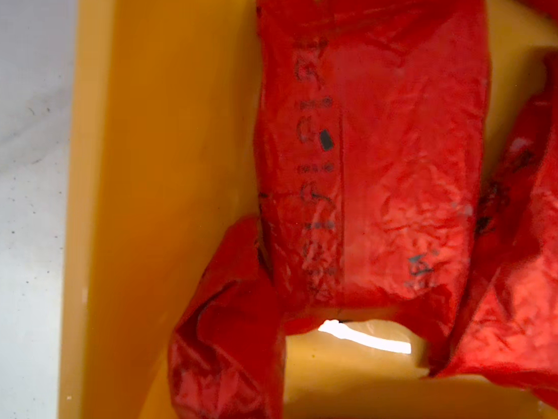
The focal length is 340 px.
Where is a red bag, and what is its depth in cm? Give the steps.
Pixel: (374, 88)
Edges: (254, 146), (481, 150)
Size in the image = √((481 - 254)² + (150 - 146)²) = 227 px
Physical size ≈ 5.7 cm
Depth = focal length × physical size / size in the image = 340 × 5.7 / 227 = 8.5 cm
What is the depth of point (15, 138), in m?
0.123
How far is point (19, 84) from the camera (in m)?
0.118
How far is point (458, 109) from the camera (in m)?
0.082
